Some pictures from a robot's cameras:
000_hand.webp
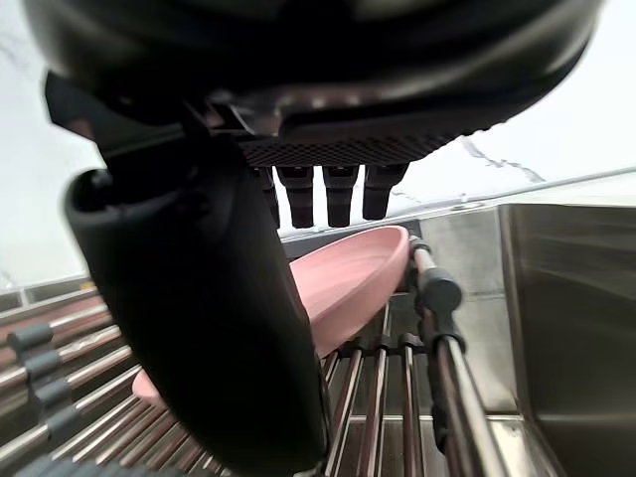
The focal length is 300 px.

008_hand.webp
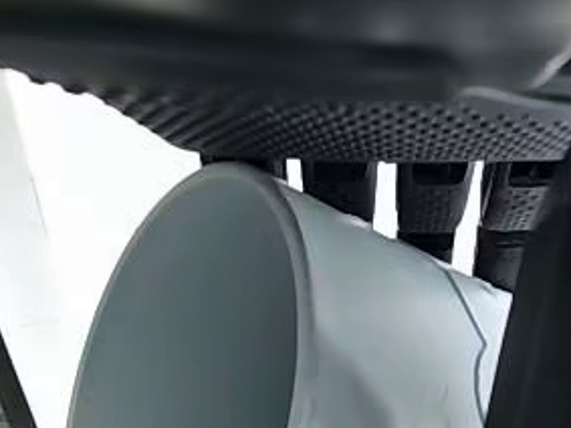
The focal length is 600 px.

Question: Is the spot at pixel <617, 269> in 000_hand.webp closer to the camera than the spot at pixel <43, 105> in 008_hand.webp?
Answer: Yep

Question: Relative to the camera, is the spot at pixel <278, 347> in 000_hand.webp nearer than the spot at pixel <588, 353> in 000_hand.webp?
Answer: Yep

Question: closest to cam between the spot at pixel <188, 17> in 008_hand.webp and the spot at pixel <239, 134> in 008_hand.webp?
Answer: The spot at pixel <188, 17> in 008_hand.webp

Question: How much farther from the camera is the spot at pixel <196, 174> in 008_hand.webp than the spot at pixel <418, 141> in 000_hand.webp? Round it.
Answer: 4 cm

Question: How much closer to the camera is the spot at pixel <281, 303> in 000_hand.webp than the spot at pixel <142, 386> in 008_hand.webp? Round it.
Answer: 6 cm

